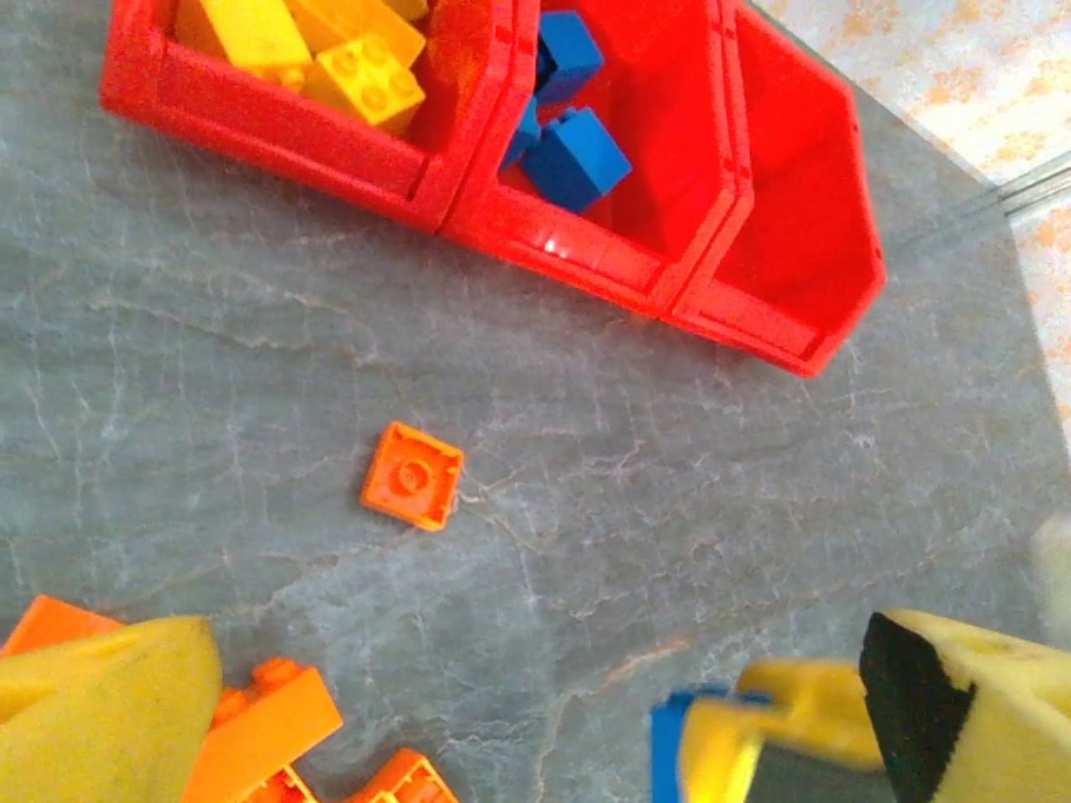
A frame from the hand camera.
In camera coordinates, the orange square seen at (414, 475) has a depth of 25.3 centimeters.
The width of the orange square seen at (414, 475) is 3.3 centimeters.
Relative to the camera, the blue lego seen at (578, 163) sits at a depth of 31.4 centimeters.
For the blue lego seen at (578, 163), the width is 4.4 centimeters.
